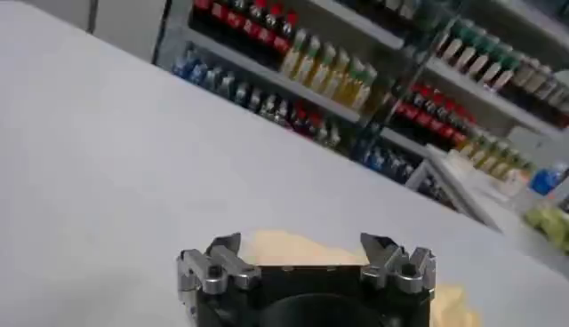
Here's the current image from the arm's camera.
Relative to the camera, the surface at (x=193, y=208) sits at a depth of 32.2 centimetres.
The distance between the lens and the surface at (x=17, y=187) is 24.6 centimetres.
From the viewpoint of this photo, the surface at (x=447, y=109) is 139.7 centimetres away.
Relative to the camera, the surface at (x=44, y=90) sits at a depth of 36.8 centimetres.
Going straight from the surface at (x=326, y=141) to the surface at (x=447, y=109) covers 59.4 centimetres.
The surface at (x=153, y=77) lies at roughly 53.6 centimetres from the camera.
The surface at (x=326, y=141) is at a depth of 146.6 centimetres.
